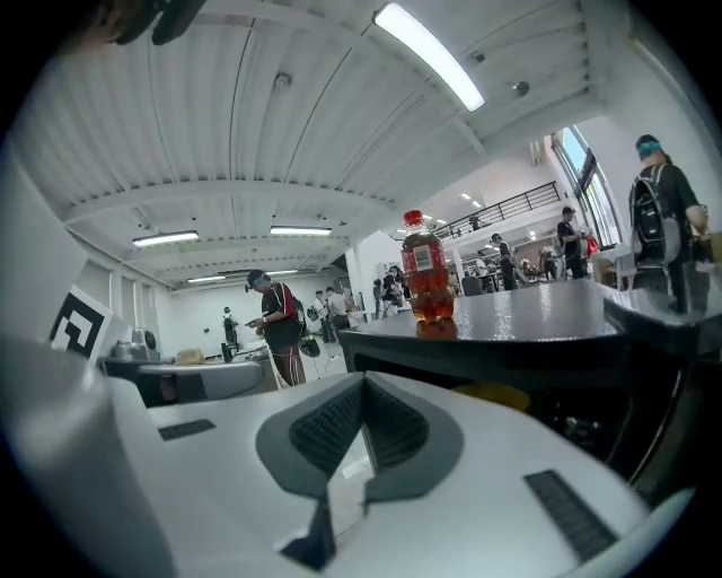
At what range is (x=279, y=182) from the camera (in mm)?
2028

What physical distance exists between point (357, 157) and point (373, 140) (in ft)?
1.076

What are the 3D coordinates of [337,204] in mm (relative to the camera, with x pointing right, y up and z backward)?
(-479, 1556, -2982)

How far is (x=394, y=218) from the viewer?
3.382 metres

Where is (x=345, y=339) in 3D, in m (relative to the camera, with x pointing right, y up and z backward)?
(-0.031, -0.089, -0.286)

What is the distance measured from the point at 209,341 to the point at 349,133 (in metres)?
6.135

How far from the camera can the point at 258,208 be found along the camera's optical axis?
2423 millimetres

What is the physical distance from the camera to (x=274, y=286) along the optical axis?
1.747 metres

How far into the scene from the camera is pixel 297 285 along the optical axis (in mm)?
4743

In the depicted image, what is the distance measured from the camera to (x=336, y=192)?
2.569 m

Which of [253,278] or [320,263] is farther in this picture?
[320,263]

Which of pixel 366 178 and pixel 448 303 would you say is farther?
pixel 366 178

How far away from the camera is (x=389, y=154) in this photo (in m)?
1.942

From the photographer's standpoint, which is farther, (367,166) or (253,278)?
(367,166)

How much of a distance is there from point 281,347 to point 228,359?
0.551m

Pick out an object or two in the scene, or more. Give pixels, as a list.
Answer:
- container (496, 393)

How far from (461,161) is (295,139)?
2.342 metres

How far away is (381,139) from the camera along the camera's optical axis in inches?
65.87
